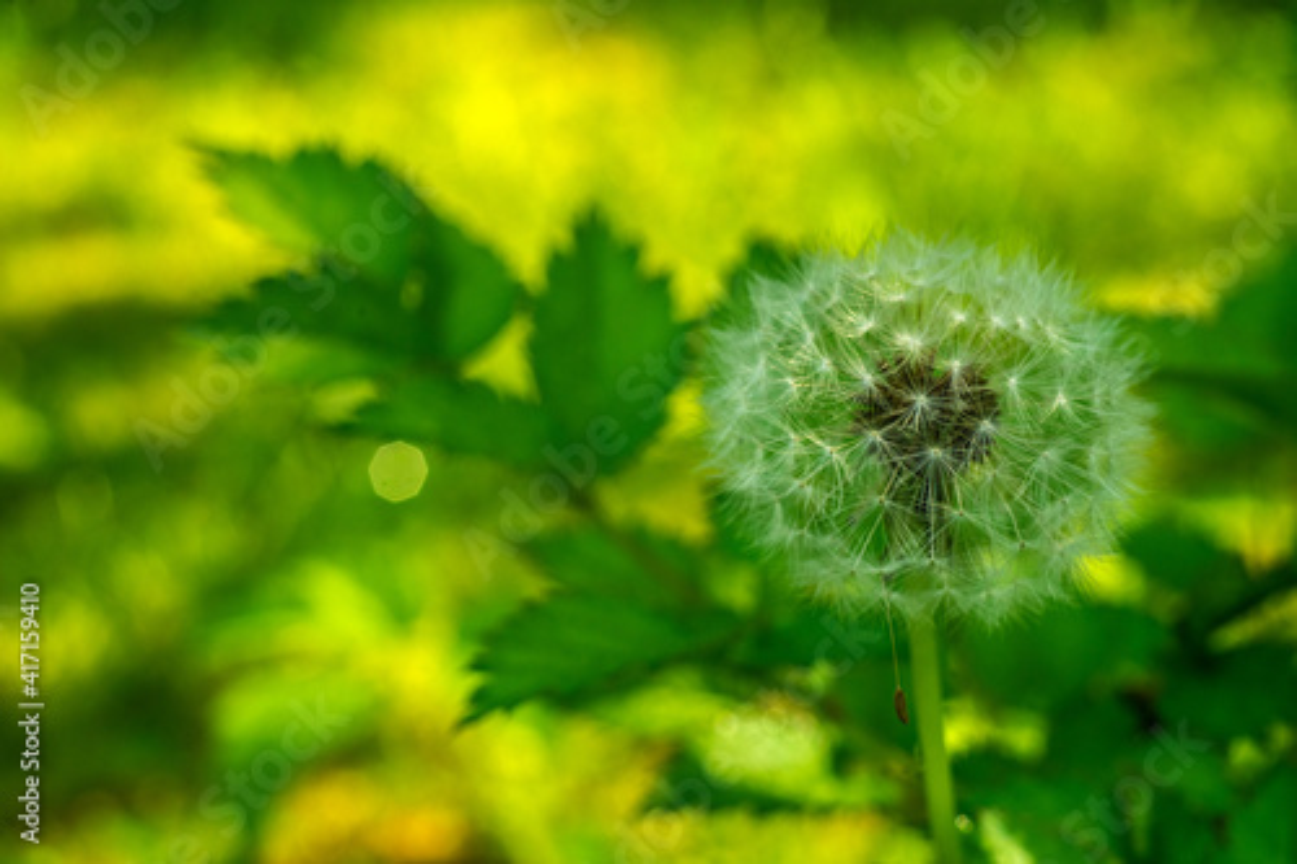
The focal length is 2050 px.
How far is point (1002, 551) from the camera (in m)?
0.188
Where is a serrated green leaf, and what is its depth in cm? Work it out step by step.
Pixel: (364, 260)
Edge pixels: (211, 175), (499, 330)
Apparent size = sqrt((499 - 211)**2 + (330 - 175)**2) = 327 px
Real size ~ 3.8 cm
Depth = focal length * real size / apparent size = 2050 * 3.8 / 327 = 23.8 cm
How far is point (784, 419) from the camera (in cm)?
19.4
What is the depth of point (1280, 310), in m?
0.255
